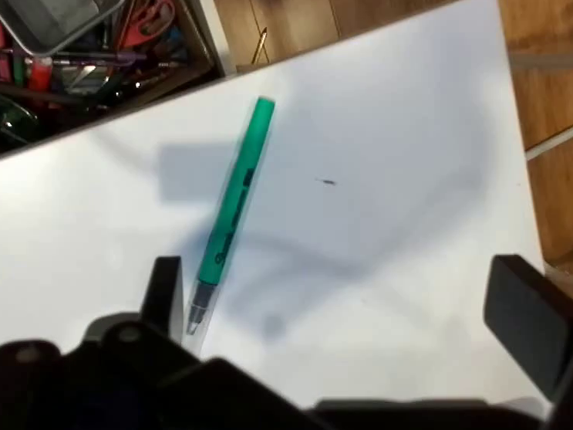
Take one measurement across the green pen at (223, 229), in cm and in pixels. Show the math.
Physical size ≈ 12.4 cm
Endpoints: (189, 334), (267, 99)
Size in the image = √((267 - 189)² + (334 - 99)²) = 248 px
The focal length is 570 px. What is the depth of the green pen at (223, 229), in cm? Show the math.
Distance = focal length × physical size / size in the image = 570 × 12.4 / 248 = 28.5 cm
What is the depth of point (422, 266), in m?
0.306
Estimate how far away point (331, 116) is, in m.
0.280
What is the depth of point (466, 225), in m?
0.305
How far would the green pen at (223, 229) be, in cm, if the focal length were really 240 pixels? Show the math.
Distance = focal length × physical size / size in the image = 240 × 12.4 / 248 = 12.0 cm
